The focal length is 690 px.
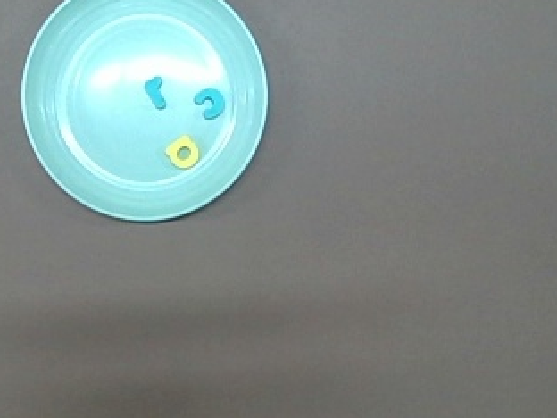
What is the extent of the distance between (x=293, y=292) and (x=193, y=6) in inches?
9.95

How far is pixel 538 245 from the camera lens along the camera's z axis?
2.061 feet

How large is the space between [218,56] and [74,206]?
0.571 feet

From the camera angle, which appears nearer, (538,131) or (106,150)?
(106,150)

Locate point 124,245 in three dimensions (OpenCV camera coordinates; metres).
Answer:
(-0.133, 0.031, 0.581)

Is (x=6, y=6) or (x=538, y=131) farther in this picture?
(x=538, y=131)

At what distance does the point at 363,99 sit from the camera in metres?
0.597

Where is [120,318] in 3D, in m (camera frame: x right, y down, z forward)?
(-0.137, 0.095, 0.585)

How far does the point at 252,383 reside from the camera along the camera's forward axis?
606 millimetres

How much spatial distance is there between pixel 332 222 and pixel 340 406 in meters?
0.163

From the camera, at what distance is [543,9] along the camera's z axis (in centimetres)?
61.1

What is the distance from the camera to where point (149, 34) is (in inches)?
22.07

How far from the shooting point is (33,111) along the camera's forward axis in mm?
539

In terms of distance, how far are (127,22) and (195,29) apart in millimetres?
56

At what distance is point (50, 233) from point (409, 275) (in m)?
0.311

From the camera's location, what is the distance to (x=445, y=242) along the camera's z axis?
0.617m

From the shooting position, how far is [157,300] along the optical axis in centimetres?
58.9

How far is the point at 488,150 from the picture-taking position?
61.5 centimetres

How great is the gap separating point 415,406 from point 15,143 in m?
0.416

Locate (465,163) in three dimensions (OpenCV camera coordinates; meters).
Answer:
(0.155, -0.038, 0.613)

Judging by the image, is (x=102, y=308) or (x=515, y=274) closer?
(x=102, y=308)
